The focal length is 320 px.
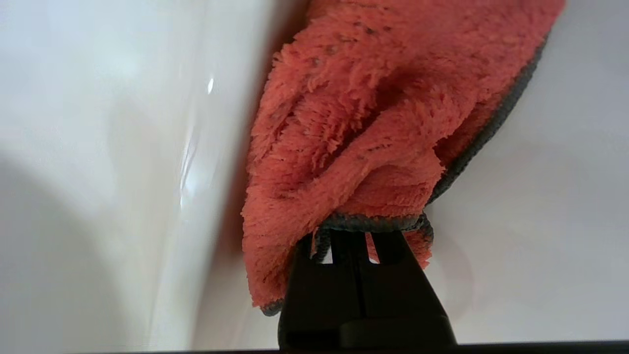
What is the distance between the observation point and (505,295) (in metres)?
0.123

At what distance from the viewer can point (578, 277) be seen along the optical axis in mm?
116

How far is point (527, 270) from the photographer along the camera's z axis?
0.119 meters

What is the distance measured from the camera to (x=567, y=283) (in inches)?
4.61

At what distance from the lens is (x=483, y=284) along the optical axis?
12.5 centimetres

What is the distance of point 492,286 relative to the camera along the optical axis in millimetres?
124

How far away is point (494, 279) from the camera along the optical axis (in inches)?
4.85

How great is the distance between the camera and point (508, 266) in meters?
0.120
